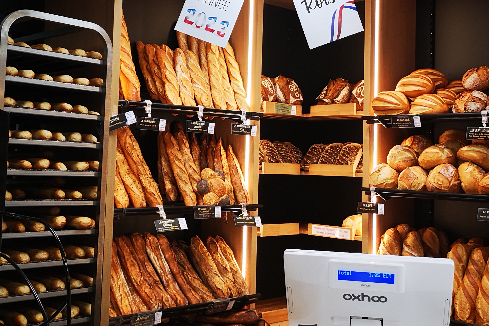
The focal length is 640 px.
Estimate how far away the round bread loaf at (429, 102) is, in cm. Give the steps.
Endpoints: (409, 108), (449, 106)
Actual size ≈ 23.1 cm
Size in pixels = √((449 − 409)² + (108 − 106)²) = 40 px
Distance = focal length × actual size / size in pixels = 640 × 23.1 / 40 = 369.6 cm
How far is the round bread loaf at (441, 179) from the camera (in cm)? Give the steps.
Endpoints: (426, 181), (460, 181)
Actual size ≈ 19.3 cm
Size in pixels = 460 − 426 = 34 px
Distance = focal length × actual size / size in pixels = 640 × 19.3 / 34 = 363.3 cm
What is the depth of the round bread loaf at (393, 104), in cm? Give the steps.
Endpoints: (371, 103), (409, 102)
Actual size ≈ 23.2 cm
Size in pixels = √((409 − 371)² + (103 − 102)²) = 38 px
Distance = focal length × actual size / size in pixels = 640 × 23.2 / 38 = 390.7 cm
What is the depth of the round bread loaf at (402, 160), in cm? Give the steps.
Endpoints: (387, 159), (417, 159)
Actual size ≈ 18.8 cm
Size in pixels = 417 − 387 = 30 px
Distance = focal length × actual size / size in pixels = 640 × 18.8 / 30 = 401.1 cm
